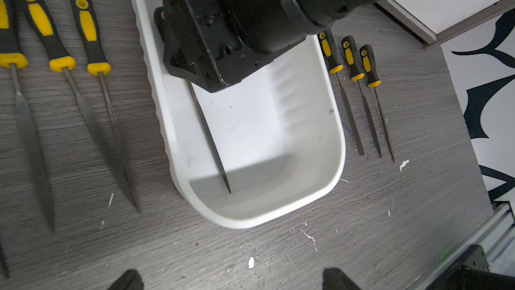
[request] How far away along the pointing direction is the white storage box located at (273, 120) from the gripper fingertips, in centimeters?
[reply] 18.6
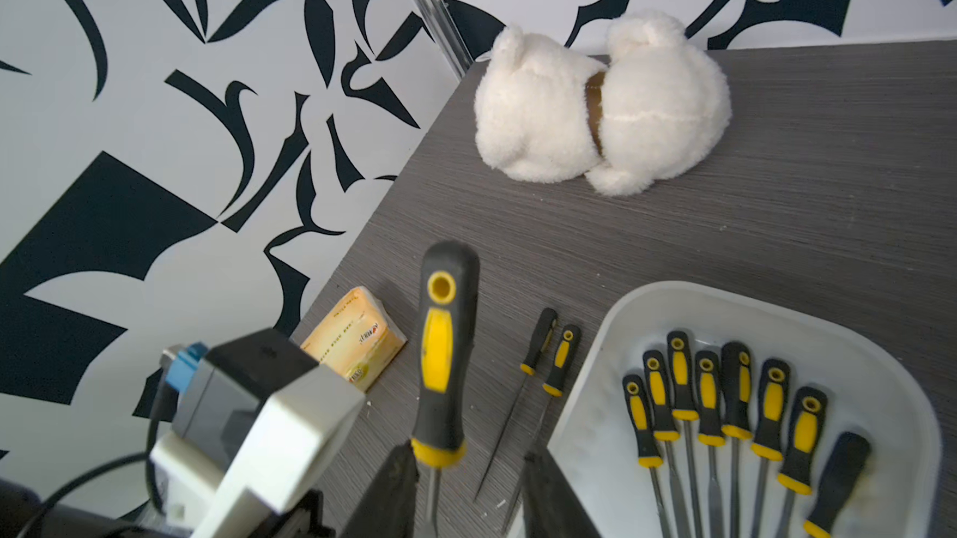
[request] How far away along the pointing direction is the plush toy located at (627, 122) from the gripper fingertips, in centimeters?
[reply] 27.2
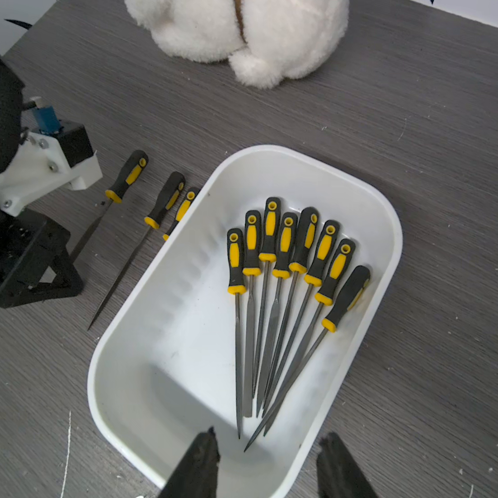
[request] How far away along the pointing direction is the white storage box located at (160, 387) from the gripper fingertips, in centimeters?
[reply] 13.5
